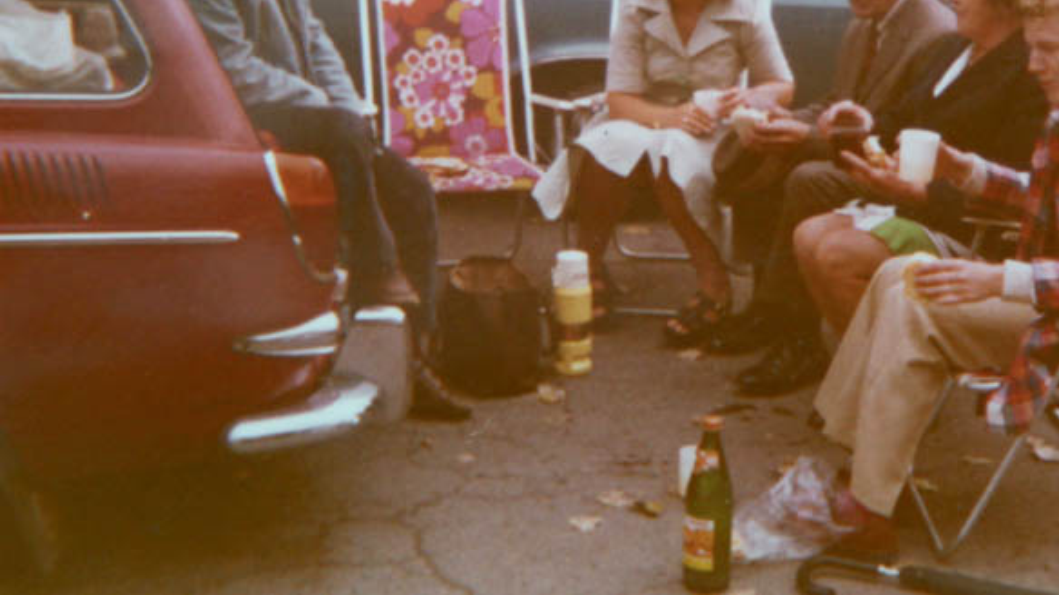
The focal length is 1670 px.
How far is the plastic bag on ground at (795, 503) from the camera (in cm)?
412.1
